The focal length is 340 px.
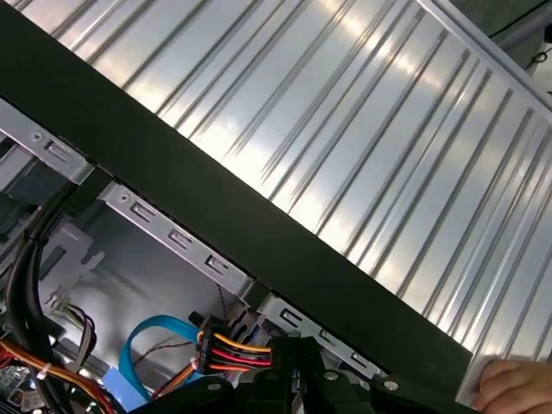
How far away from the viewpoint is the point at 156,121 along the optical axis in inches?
6.53

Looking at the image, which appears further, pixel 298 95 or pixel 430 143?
pixel 430 143

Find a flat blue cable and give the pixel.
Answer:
(127,355)

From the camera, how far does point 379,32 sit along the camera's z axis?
16.29 inches

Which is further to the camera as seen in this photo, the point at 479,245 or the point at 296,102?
the point at 479,245

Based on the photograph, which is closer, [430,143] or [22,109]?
[22,109]

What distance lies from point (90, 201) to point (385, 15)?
41.7 centimetres

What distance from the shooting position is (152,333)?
1.039 feet

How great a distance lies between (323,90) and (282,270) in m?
0.28

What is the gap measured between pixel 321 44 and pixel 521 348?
439 mm

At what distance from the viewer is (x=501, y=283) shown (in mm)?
419

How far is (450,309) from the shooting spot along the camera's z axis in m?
0.40

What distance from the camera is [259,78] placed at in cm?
37.0

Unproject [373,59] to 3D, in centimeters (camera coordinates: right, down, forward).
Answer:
(11.6, -18.2, 40.7)

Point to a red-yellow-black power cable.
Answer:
(234, 350)

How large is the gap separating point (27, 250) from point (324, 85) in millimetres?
324

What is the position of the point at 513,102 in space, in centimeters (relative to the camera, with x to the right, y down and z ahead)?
(32.3, -14.8, 45.9)

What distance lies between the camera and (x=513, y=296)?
0.42 metres

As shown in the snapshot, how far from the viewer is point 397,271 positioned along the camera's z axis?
1.271 ft
